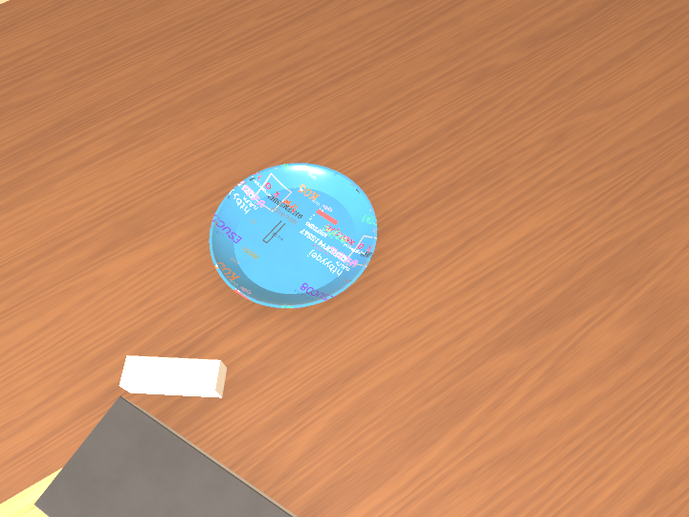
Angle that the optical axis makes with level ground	62 deg
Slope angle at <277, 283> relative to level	0 deg
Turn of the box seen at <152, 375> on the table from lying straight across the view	3 deg
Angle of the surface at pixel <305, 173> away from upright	50 deg
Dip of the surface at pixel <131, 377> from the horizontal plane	0 deg
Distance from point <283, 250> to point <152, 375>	15 centimeters
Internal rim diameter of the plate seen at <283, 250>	15 centimeters
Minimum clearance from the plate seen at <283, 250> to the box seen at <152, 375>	6 centimeters
